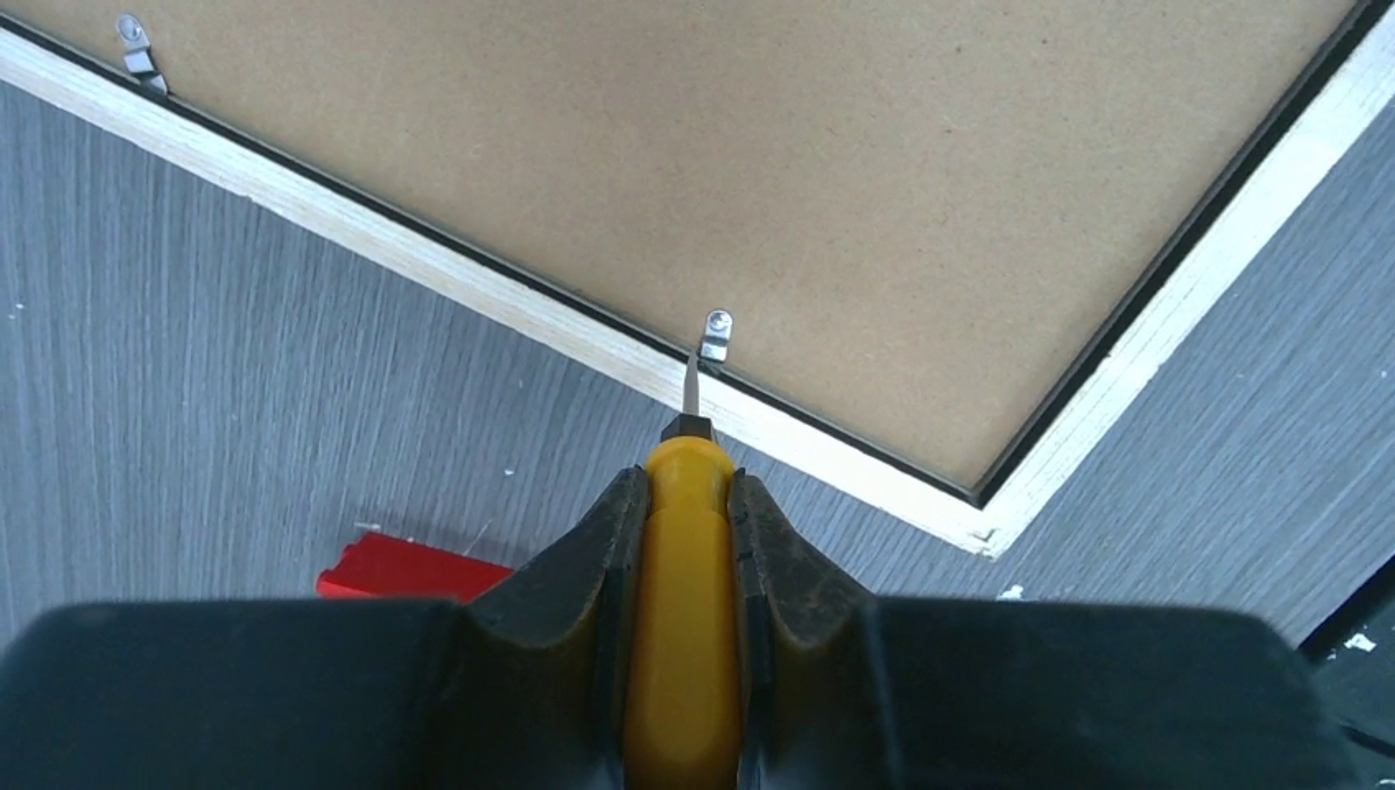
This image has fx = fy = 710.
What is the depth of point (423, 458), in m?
0.263
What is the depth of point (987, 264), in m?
0.203
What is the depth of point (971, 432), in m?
0.225
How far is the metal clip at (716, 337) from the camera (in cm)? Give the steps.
True span ≈ 2.0 cm
Edge pixels: (707, 371), (724, 310)
Apparent span = sqrt((724 - 707)^2 + (371 - 310)^2) = 63 px
Depth = focal length * true span / apparent span = 710 * 2.0 / 63 = 22.5 cm
